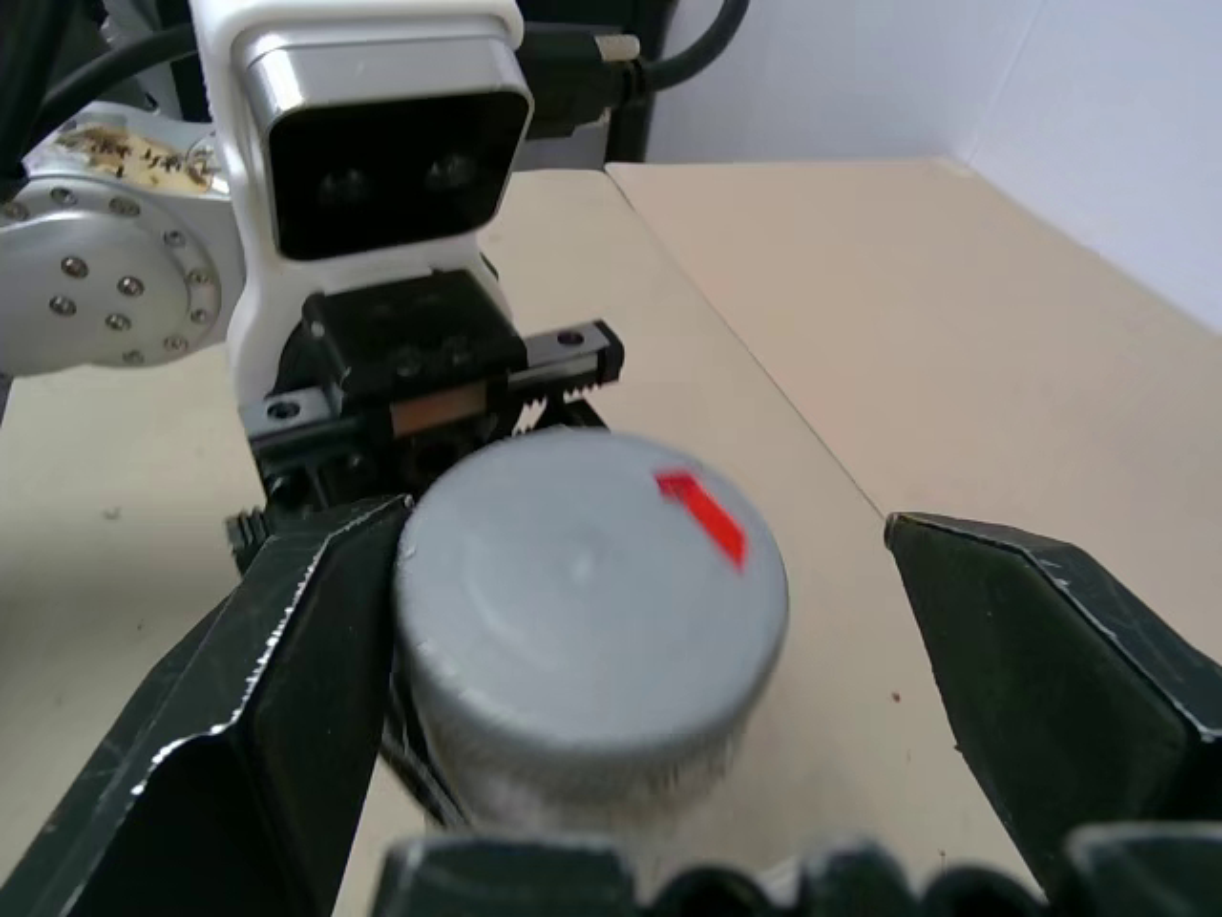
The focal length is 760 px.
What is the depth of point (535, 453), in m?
0.11
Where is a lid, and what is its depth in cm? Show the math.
Location: (590, 591)
Endpoints: (396, 598), (785, 598)
Apparent size = 785 − 396 = 389 px
True size ≈ 4.6 cm
Depth = focal length × true size / apparent size = 760 × 4.6 / 389 = 9.0 cm
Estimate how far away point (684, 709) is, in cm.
8.0
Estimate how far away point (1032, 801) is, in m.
0.07
